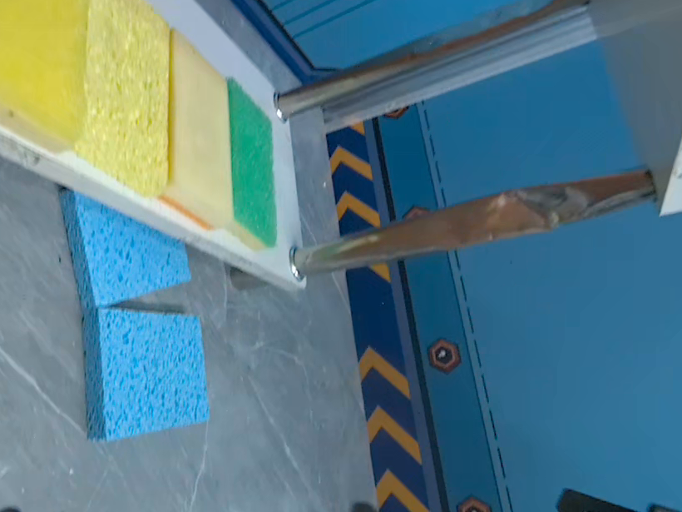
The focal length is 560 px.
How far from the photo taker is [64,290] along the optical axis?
1.072 feet

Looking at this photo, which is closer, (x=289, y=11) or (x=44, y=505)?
(x=44, y=505)

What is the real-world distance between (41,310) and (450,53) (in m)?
0.409

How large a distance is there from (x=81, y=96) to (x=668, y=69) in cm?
29.6

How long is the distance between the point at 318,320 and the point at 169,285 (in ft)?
1.128

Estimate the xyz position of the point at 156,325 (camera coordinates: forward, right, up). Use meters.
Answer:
(0.390, -0.134, -0.047)

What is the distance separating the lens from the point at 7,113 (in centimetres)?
21.5

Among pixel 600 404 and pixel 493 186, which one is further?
pixel 493 186

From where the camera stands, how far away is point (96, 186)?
28.6 centimetres

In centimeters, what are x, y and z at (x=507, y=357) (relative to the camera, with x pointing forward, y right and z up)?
(87.1, 21.2, -12.7)

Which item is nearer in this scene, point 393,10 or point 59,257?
point 59,257

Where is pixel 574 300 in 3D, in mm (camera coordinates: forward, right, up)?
(862, 291, -51)

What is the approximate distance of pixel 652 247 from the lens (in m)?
0.849

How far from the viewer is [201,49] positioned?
1.410 feet

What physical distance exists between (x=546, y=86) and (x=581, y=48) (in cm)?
6.6

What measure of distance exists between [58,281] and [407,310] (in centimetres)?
65.7

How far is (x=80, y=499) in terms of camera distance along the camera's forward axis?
1.028 feet

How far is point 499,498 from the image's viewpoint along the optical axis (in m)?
0.840

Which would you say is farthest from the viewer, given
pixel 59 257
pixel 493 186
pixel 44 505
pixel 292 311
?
pixel 493 186

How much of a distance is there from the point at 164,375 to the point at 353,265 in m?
0.200

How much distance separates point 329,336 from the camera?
30.36 inches

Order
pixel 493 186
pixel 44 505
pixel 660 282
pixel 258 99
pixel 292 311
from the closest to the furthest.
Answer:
1. pixel 44 505
2. pixel 258 99
3. pixel 292 311
4. pixel 660 282
5. pixel 493 186

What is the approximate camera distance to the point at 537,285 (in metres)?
0.879
